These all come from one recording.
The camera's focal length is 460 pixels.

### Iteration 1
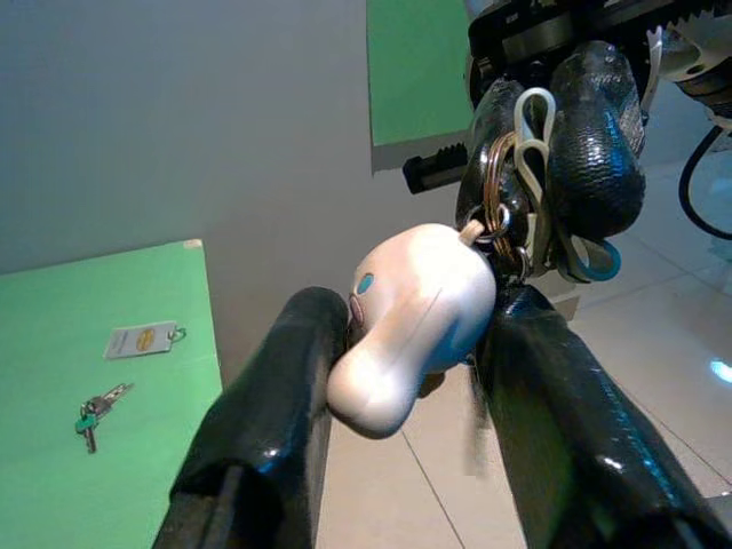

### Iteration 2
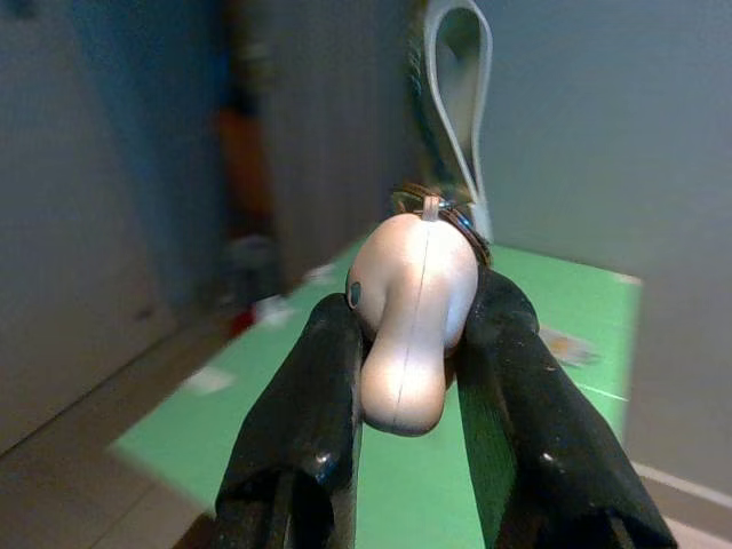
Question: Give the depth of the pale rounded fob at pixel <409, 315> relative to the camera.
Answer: 7.6 centimeters

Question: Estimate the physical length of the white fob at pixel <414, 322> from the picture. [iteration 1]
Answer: 3.7 centimeters

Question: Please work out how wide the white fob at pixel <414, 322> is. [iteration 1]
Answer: 2.5 centimeters

